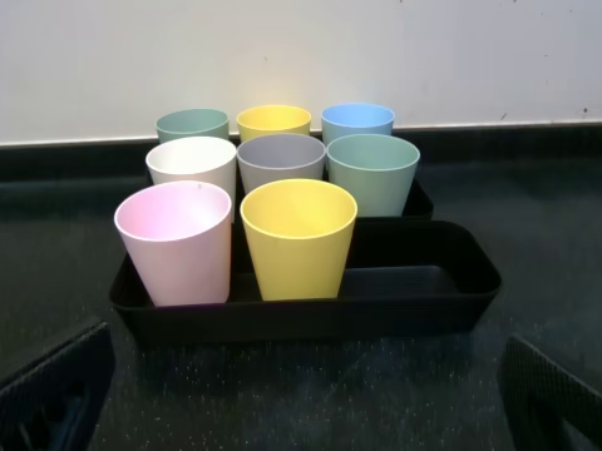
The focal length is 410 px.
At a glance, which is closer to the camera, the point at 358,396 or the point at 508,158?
the point at 358,396

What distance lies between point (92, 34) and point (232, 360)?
15.56 inches

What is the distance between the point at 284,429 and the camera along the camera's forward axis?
0.765ft

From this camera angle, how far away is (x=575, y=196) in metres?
0.464

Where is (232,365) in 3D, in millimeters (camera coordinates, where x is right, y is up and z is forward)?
(-46, -94, 271)

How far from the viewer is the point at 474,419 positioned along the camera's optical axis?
240mm

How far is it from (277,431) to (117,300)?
134 mm

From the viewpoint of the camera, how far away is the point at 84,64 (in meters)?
0.458

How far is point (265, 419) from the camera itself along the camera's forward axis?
0.238 meters

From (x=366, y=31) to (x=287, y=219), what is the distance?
0.931 ft

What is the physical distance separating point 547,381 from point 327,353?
0.682ft

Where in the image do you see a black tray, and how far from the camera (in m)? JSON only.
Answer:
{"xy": [419, 307], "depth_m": 0.267}

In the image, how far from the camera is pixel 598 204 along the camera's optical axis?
1.468 feet

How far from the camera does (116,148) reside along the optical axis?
496 millimetres

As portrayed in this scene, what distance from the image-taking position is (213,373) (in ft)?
0.869

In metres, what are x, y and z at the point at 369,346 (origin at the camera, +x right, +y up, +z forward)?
(0.047, -0.084, 0.285)

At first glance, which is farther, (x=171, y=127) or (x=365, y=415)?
(x=171, y=127)

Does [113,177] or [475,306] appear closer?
[475,306]

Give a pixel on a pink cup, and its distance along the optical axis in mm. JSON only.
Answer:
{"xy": [177, 244], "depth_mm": 237}
